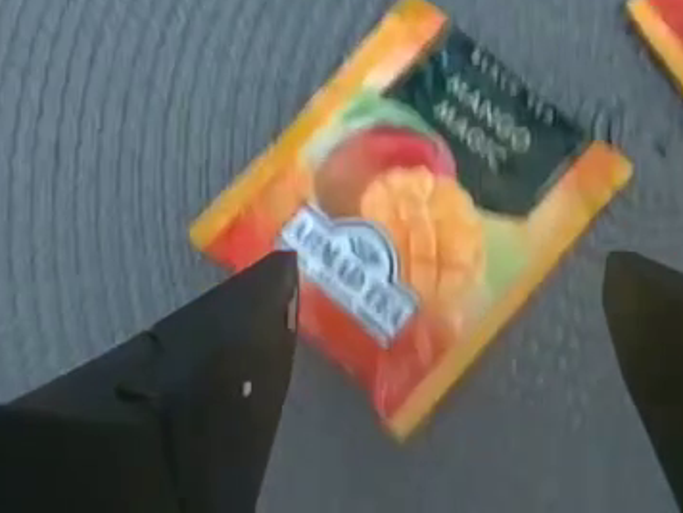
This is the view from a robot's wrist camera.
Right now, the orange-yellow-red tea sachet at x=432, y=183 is 34 millimetres from the gripper tips.
